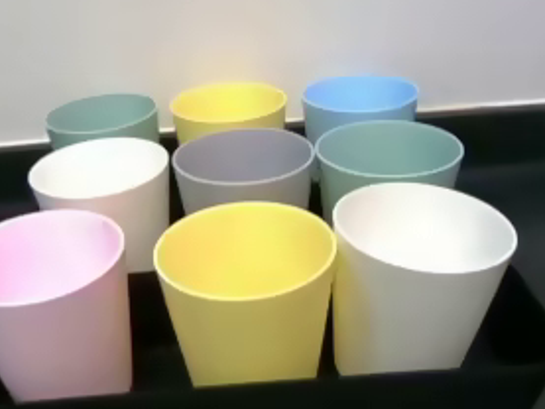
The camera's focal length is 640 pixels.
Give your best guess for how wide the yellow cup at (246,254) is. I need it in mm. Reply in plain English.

A grasp on the yellow cup at (246,254) requires a jaw opening of about 61 mm.

